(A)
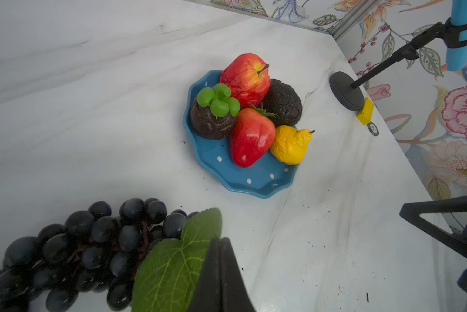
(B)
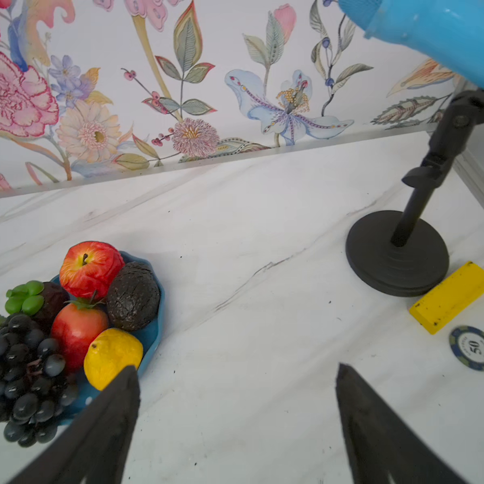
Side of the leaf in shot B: left.
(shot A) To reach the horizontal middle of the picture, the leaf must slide left.
